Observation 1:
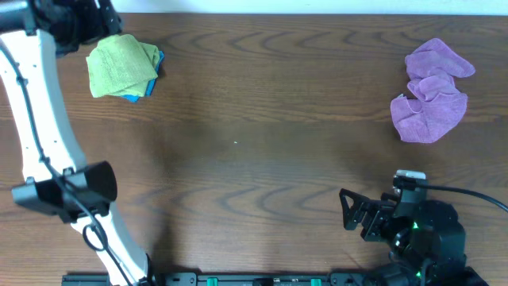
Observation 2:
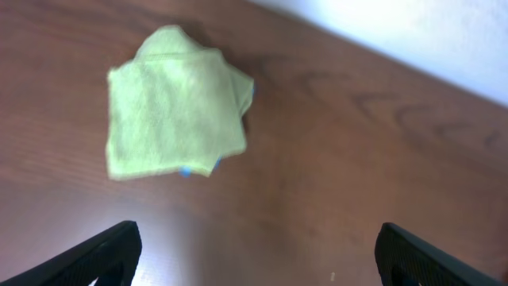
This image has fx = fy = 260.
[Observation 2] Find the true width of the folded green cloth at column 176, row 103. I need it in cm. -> roughly 18.3cm
